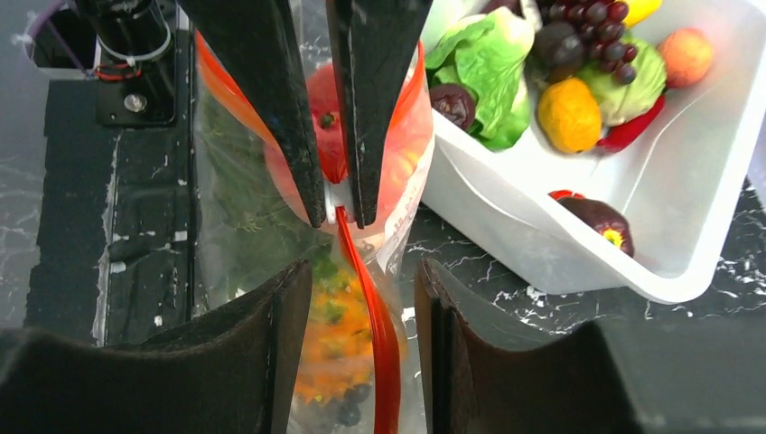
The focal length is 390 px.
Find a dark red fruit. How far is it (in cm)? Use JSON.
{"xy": [453, 103], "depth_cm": 34.3}
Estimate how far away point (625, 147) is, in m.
0.489
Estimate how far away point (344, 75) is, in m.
0.085
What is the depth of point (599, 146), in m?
0.490
